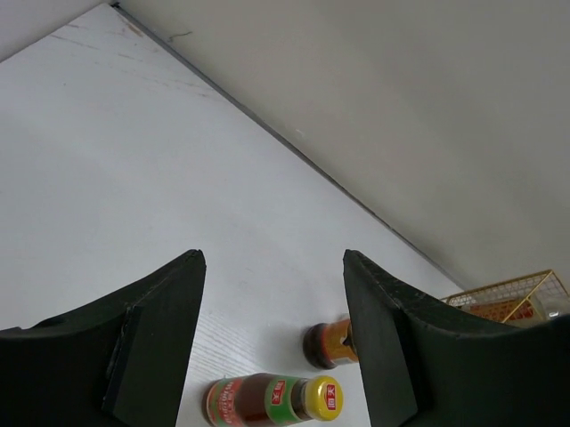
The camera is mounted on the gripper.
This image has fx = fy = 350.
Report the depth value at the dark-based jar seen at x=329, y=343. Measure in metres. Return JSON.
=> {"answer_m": 0.468}
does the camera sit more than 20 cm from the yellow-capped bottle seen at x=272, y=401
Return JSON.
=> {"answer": true}
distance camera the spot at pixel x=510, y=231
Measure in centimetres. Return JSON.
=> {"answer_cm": 74.3}
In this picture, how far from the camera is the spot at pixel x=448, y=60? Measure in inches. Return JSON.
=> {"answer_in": 20.2}
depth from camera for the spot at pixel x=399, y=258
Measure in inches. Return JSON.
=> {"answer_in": 29.7}
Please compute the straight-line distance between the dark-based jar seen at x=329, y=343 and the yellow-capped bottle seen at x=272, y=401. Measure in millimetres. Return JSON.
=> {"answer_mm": 177}
